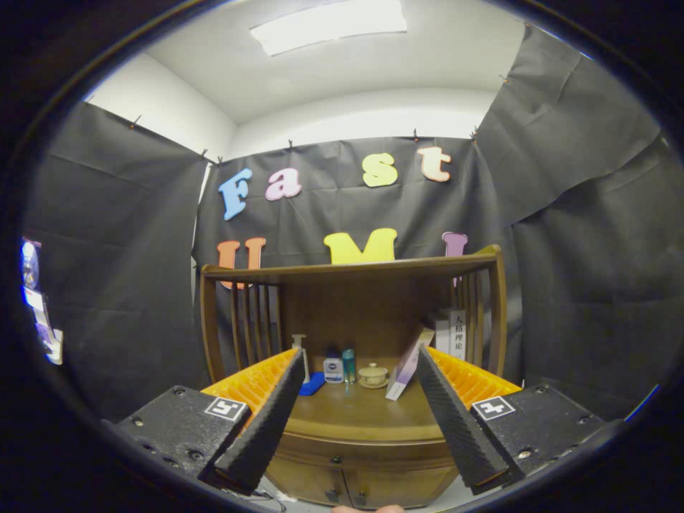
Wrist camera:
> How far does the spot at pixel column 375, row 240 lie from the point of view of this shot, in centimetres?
approx. 115.2 centimetres
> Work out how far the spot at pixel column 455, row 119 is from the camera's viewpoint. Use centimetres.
approx. 150.3 centimetres
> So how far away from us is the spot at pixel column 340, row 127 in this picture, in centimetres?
approx. 174.3 centimetres
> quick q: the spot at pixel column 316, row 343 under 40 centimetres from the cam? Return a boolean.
false
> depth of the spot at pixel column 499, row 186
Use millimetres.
approx. 1021 millimetres
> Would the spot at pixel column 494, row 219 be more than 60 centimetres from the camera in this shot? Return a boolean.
true
